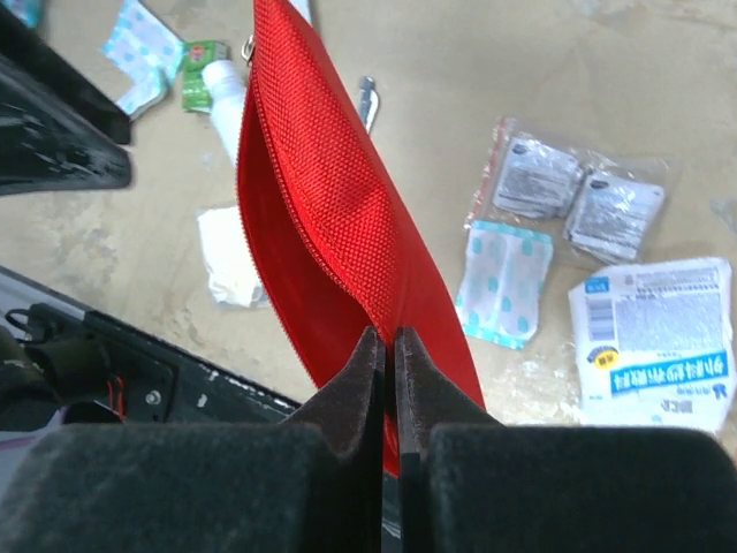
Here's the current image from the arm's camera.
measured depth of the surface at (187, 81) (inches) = 17.3
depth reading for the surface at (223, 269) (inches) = 17.6
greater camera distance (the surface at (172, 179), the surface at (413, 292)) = surface at (172, 179)
